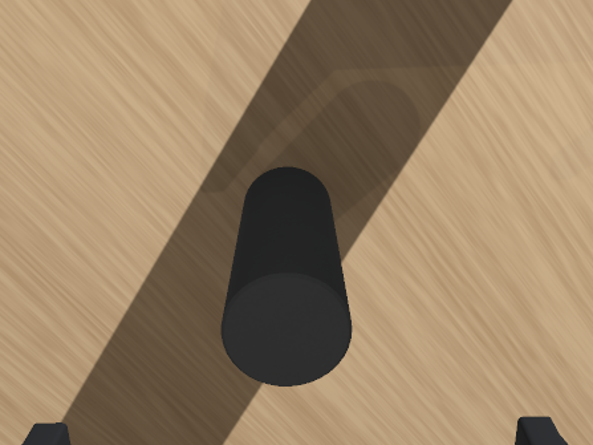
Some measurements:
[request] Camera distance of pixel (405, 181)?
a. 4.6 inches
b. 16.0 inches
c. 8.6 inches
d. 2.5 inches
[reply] c.
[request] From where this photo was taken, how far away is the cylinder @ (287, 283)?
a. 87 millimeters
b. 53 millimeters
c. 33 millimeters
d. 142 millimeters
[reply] d.
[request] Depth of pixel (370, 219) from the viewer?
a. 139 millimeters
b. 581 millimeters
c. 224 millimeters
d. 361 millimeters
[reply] c.
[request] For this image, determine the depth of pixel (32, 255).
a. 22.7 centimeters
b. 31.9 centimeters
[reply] a.
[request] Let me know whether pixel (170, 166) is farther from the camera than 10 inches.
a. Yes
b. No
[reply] b.
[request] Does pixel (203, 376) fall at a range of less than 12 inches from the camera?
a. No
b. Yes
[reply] b.
